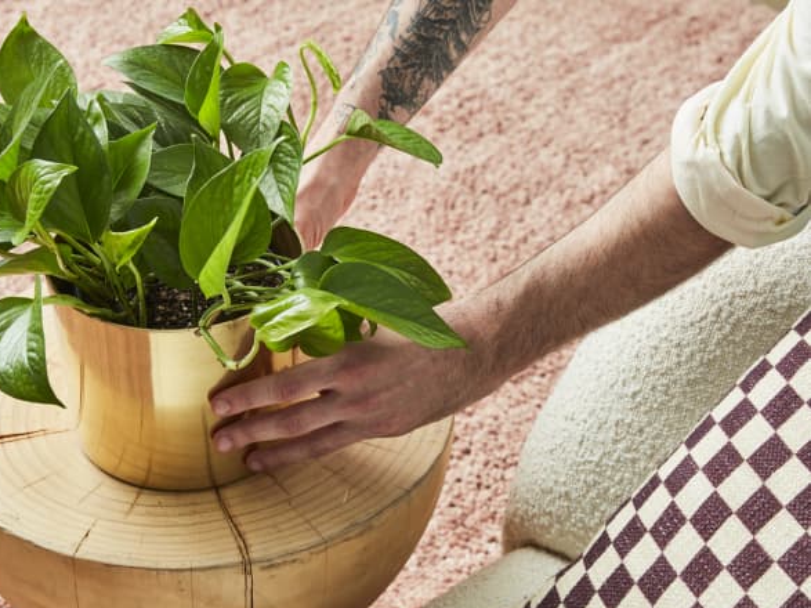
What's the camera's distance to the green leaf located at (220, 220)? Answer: 1.31m
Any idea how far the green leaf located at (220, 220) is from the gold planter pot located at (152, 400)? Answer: 0.18m
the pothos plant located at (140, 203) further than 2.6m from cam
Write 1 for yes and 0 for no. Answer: 0
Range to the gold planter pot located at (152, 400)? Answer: 1.42m
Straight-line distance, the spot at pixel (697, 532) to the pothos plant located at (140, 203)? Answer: 0.48m
